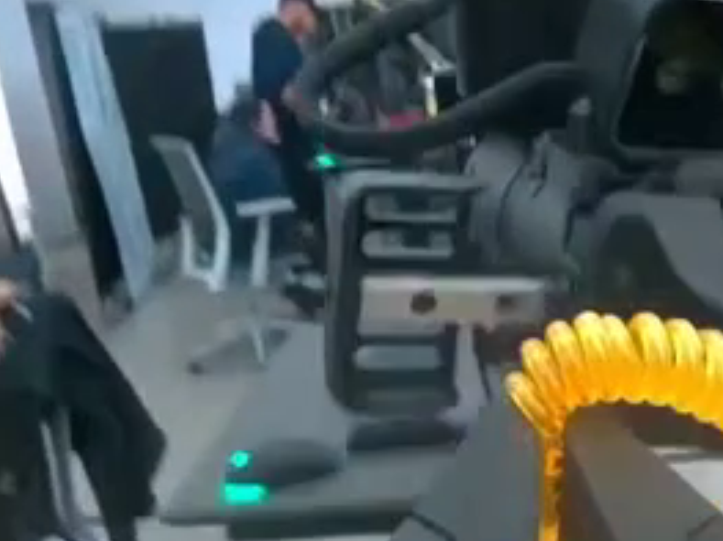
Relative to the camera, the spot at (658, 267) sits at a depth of 0.189 metres.
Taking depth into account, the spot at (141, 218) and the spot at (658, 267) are 5.357 metres apart.
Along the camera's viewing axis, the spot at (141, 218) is 5.368 metres out.
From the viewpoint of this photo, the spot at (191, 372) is 4.015 metres away.
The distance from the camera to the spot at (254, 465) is 1.013 metres.
